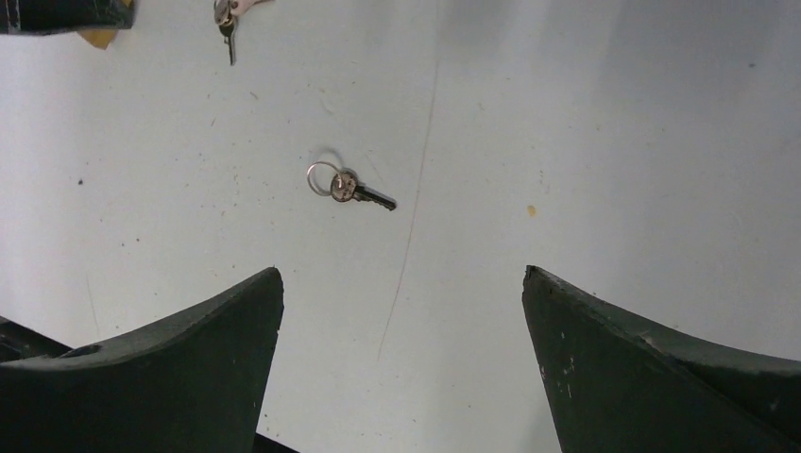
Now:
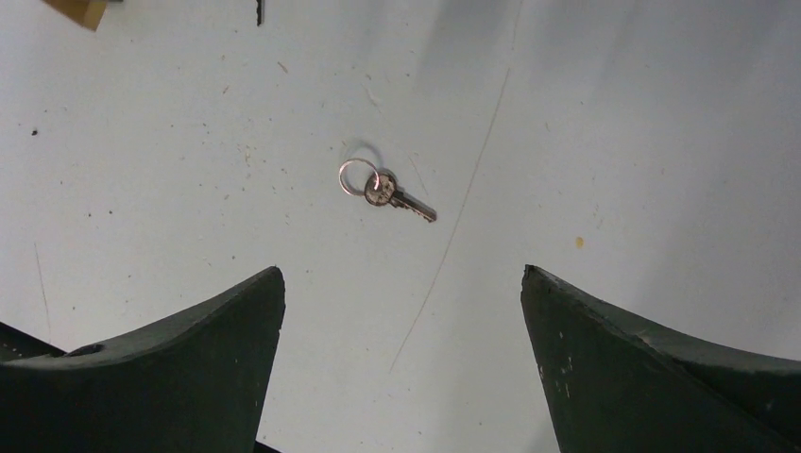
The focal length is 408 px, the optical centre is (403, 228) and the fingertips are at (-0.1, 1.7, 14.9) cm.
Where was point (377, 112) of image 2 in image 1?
[333, 120]
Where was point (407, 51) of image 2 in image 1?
[350, 62]
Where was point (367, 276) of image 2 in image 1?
[345, 268]
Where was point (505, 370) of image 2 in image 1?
[486, 349]
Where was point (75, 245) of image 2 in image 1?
[114, 272]
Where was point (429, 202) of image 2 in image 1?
[388, 192]
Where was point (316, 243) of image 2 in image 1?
[298, 243]
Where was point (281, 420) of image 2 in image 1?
[287, 416]
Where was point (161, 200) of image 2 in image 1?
[174, 224]
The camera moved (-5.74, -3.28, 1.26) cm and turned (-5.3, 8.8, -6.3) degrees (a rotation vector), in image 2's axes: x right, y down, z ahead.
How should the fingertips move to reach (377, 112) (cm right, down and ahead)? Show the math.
Match in image 1: (333, 120)
Lens distortion: small
With the camera's turn undone = (333, 120) rotated by (5.3, -8.8, 6.3) degrees = (279, 62)
Shift in x = 279 - 377 = -98 px
Pixels from centre = 279 - 403 = -124 px
Depth = (focal length × move right - pixels from centre × move ahead) / shift = (408 × (-5.74) - (-124) × 1.26) / (-98) = (-2341.92 - (-156.24)) / (-98) = -2185.68 / (-98) = 22.3 cm
Right of the camera = (x - centre x) × depth / focal length = (377 - 403) × 22.3 / 408 = -1.4 cm
Down from the camera = (y - centre y) × depth / focal length = (112 - 228) × 22.3 / 408 = -6.3 cm
From the fingertips = (right, down, depth) - fingertips = (-1.4, -6.3, 22.3) - (-0.1, 1.7, 14.9) = (-1.3, -8.0, 7.4) cm
If I closed now, would that point be between the fingertips? no
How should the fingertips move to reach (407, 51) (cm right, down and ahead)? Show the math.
Match in image 1: (350, 62)
Lens distortion: small
With the camera's turn undone = (350, 62) rotated by (5.3, -8.8, 6.3) degrees = (303, 1)
Shift in x = 303 - 407 = -104 px
Pixels from centre = 303 - 403 = -100 px
Depth = (focal length × move right - pixels from centre × move ahead) / shift = (408 × (-5.74) - (-100) × 1.26) / (-104) = (-2341.92 - (-126)) / (-104) = -2215.92 / (-104) = 21.3 cm
Right of the camera = (x - centre x) × depth / focal length = (407 - 403) × 21.3 / 408 = 0.2 cm
Down from the camera = (y - centre y) × depth / focal length = (51 - 228) × 21.3 / 408 = -9.2 cm
From the fingertips = (right, down, depth) - fingertips = (0.2, -9.2, 21.3) - (-0.1, 1.7, 14.9) = (0.3, -10.9, 6.4) cm
If I closed now, would that point be between the fingertips? no
